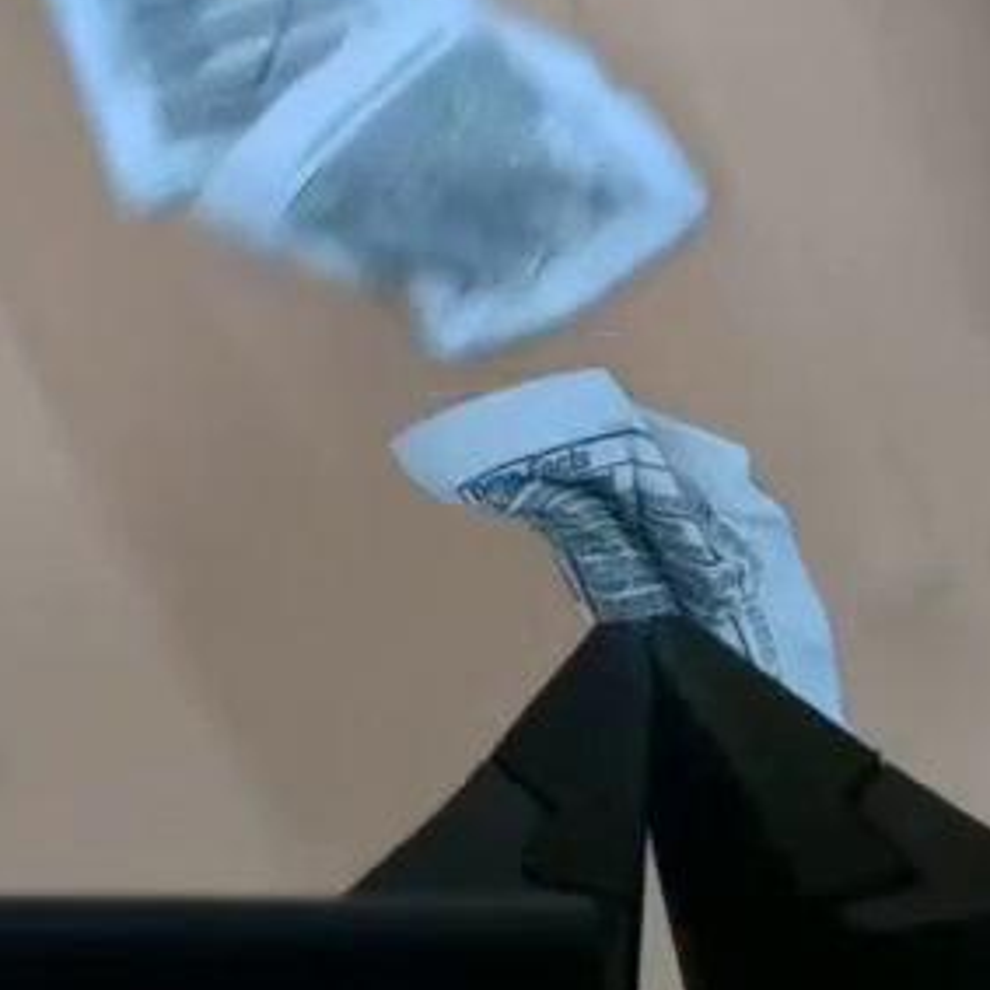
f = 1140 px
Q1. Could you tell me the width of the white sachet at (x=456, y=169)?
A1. About 4.8 centimeters.

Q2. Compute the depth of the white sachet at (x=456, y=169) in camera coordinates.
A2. 15.2 centimeters.

